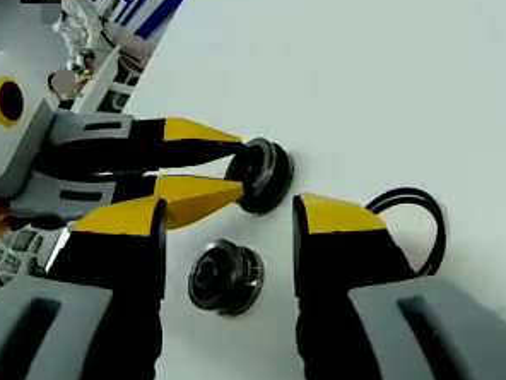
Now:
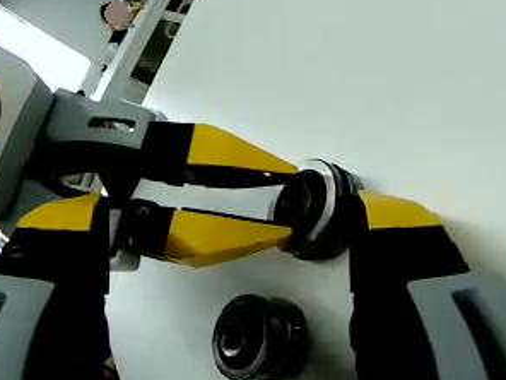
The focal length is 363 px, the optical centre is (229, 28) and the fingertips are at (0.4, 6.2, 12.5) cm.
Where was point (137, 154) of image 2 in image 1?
[125, 142]
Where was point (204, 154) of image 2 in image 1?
[178, 135]
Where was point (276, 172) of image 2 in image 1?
[226, 141]
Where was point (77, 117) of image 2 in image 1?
[74, 125]
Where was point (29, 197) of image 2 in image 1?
[37, 186]
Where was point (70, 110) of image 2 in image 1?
[68, 121]
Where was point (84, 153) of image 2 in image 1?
[83, 147]
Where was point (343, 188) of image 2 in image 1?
[278, 157]
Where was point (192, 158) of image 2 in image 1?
[166, 137]
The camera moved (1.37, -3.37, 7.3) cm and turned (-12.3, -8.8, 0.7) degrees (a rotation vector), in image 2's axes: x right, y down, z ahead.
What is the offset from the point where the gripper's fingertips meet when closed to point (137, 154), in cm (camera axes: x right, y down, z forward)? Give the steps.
Match in image 1: (125, 142)
Lens distortion: large, but it mostly cancels out here
With the camera's turn undone = (125, 142) rotated by (12.3, 8.8, -0.7) degrees = (187, 59)
Shift in y = 59 - 154 = -95 px
Pixels from centre = 59 - 28 = 31 px
Depth = (focal length * move down - pixels from centre * move ahead) / shift = (363 * (-3.37) - 31 * 7.3) / (-95) = (-1223.31 - 226.3) / (-95) = -1449.61 / (-95) = 15.3 cm
Right of the camera: about -4.1 cm
Down from the camera: about 5.7 cm
Offset = (right, down, depth) - fingertips = (-4.1, 5.7, 15.3) - (0.4, 6.2, 12.5) = (-4.5, -0.5, 2.8) cm
Between the fingers? no
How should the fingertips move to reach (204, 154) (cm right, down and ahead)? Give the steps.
Match in image 1: (178, 135)
Lens distortion: small
With the camera's turn undone = (178, 135) rotated by (12.3, 8.8, -0.7) degrees = (236, 54)
Shift in y = 54 - 154 = -100 px
Pixels from centre = 54 - 28 = 26 px
Depth = (focal length * move down - pixels from centre * move ahead) / shift = (363 * (-3.37) - 26 * 7.3) / (-100) = (-1223.31 - 189.8) / (-100) = -1413.11 / (-100) = 14.1 cm
Right of the camera: about -1.0 cm
Down from the camera: about 5.1 cm
Offset = (right, down, depth) - fingertips = (-1.0, 5.1, 14.1) - (0.4, 6.2, 12.5) = (-1.4, -1.1, 1.6) cm
Between the fingers? no
